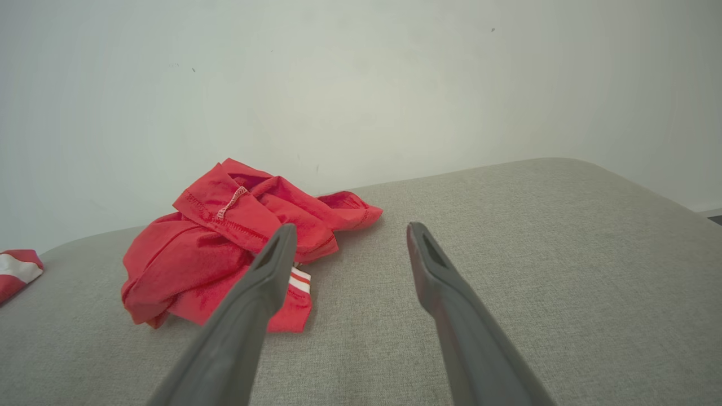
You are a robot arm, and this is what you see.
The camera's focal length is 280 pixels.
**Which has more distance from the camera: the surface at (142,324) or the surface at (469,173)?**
the surface at (469,173)

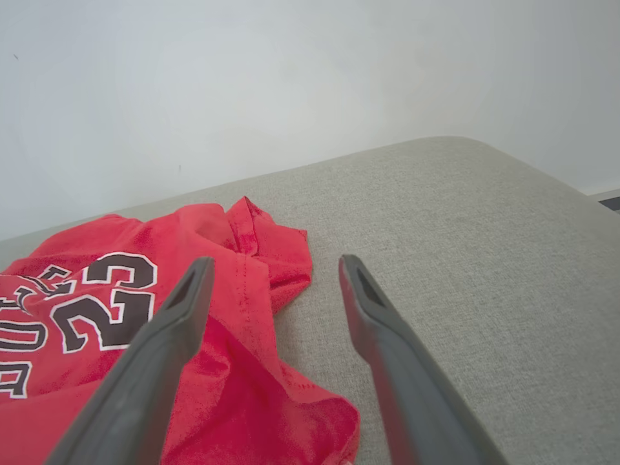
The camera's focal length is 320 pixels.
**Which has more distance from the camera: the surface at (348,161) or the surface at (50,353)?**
the surface at (348,161)

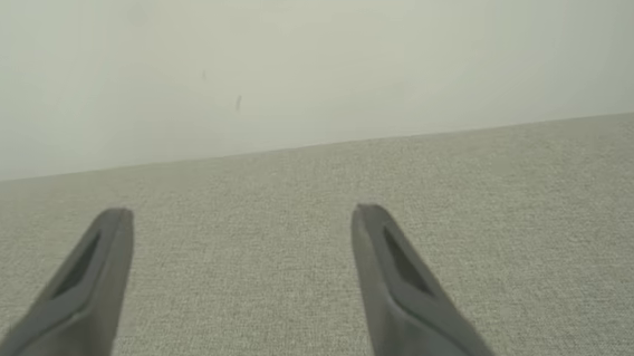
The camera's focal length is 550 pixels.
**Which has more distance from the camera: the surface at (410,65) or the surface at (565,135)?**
the surface at (410,65)

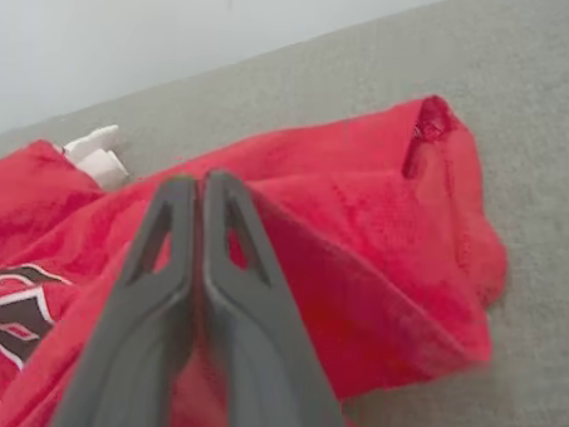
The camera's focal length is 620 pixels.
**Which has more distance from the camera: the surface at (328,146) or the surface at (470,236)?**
the surface at (328,146)

